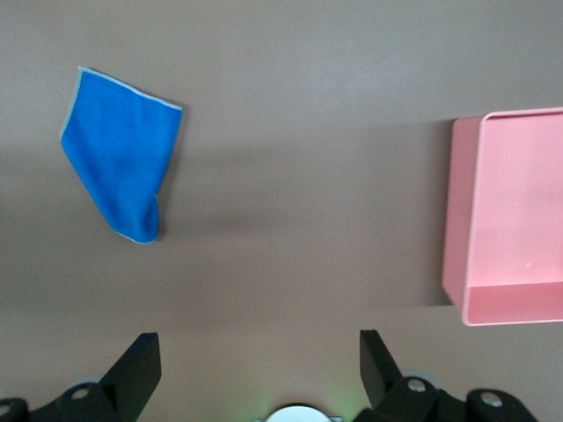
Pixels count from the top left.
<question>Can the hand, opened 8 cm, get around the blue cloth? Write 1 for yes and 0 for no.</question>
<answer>0</answer>
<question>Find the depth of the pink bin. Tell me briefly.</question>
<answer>Around 59.6 cm.</answer>
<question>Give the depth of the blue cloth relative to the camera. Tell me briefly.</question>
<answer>Close to 55.2 cm.</answer>
